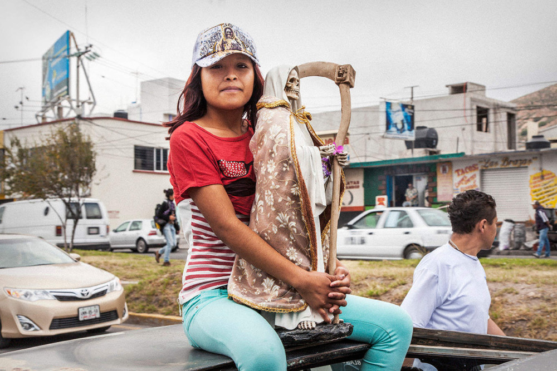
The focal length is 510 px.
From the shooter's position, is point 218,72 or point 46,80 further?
point 46,80

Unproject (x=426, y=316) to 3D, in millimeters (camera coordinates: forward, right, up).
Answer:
(2883, 839, -743)

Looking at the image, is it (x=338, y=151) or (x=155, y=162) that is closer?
(x=338, y=151)

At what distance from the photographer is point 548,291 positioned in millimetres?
5930

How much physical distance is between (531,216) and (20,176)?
2305cm

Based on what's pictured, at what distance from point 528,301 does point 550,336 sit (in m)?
0.80

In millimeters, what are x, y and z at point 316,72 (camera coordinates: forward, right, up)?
(2262, 167, 501)

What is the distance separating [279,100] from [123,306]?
6122 mm

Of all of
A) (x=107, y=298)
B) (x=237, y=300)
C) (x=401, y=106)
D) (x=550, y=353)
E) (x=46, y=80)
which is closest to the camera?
(x=550, y=353)

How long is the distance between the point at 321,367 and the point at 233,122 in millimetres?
1098

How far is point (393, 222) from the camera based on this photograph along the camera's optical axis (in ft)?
43.0

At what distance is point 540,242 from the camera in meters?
16.7

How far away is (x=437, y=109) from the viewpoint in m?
33.2

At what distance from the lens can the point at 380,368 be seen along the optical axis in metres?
1.96

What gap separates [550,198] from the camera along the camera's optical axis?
24.6 meters

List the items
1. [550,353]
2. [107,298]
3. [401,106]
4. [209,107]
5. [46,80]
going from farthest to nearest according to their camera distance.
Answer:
[46,80]
[401,106]
[107,298]
[209,107]
[550,353]

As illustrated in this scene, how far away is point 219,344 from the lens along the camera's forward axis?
5.78 ft

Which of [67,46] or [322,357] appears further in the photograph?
[67,46]

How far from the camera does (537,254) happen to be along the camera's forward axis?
16797 mm

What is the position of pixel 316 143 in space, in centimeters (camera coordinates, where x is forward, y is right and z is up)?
(212, 16, 18)

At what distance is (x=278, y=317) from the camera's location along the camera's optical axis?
5.98 ft

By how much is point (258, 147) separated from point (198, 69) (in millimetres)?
501

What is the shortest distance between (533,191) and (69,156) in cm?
2115
